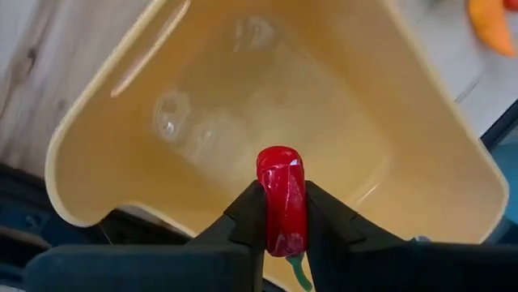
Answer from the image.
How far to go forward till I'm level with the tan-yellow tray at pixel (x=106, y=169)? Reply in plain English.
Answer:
Close to 2.0 cm.
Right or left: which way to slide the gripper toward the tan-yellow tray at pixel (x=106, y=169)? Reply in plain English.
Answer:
Left, I think.
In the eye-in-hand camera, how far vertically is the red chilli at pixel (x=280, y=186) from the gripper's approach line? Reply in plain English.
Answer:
1.3 cm up in the tool frame.
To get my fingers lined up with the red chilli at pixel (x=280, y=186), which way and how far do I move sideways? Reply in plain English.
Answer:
Looks like 0.3 cm left.
